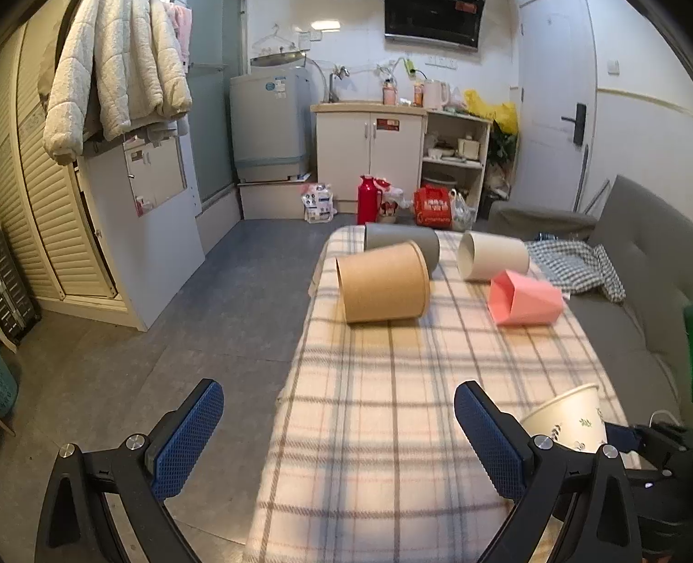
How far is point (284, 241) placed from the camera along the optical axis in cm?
165.8

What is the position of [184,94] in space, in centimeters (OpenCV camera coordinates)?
(-54.5, -66.0, 69.2)

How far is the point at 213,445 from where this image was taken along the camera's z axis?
0.635 meters

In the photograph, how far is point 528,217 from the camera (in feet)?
3.125

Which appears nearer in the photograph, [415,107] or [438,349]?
[438,349]

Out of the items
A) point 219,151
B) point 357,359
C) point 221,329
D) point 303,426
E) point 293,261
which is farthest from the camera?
point 219,151

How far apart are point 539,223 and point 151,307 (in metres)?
1.697

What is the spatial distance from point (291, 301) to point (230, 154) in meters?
1.280

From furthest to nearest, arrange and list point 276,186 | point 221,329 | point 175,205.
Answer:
1. point 276,186
2. point 175,205
3. point 221,329

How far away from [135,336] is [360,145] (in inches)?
67.50

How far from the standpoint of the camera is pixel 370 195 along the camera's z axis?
160.2cm

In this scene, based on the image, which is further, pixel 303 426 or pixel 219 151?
pixel 219 151

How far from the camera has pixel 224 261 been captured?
4.809 ft

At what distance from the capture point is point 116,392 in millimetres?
717

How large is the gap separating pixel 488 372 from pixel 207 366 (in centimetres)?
90.7

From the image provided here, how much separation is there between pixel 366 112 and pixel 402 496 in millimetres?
1930

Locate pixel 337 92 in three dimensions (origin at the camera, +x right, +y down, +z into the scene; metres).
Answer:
(-0.056, -1.484, 1.848)

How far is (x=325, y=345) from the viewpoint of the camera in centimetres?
29.1

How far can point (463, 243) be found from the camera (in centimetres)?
41.0

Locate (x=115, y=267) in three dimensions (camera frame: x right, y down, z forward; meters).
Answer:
(-0.872, -0.072, 0.804)

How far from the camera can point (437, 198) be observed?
1765mm

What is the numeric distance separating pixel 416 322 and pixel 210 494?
2.251 ft

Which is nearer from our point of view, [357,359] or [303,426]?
[303,426]
